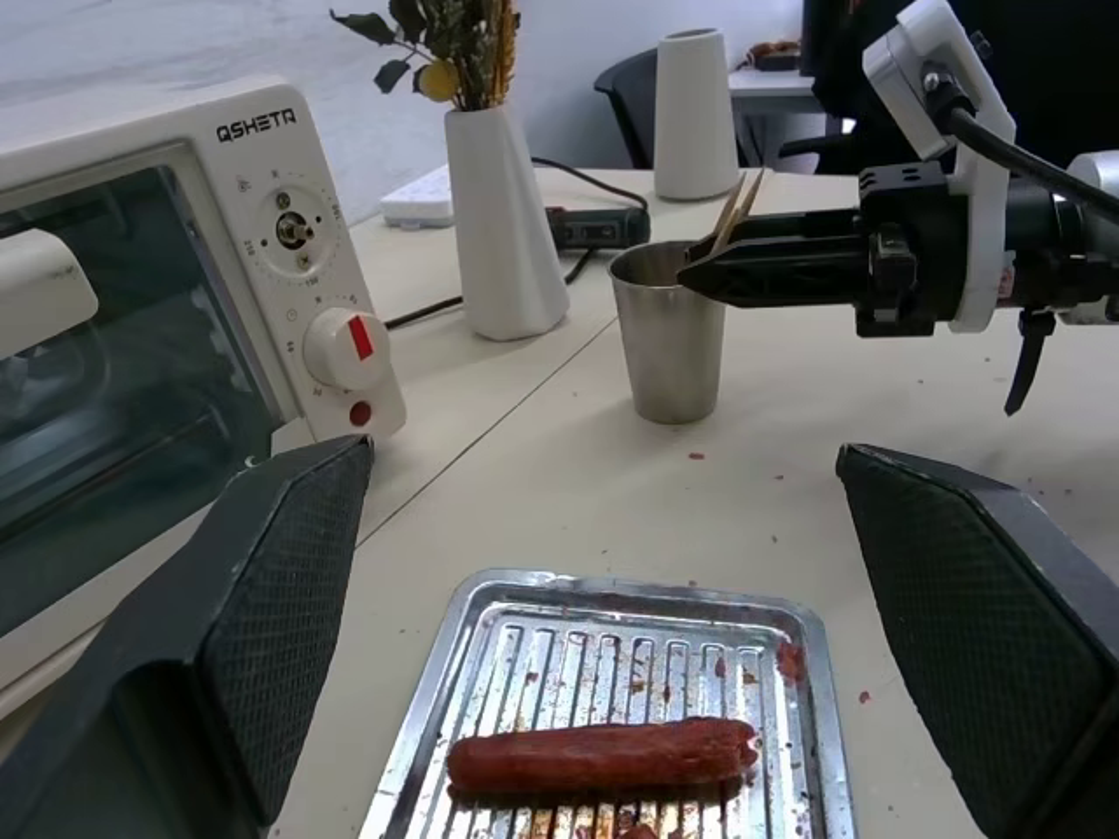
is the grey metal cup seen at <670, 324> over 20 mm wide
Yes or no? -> yes
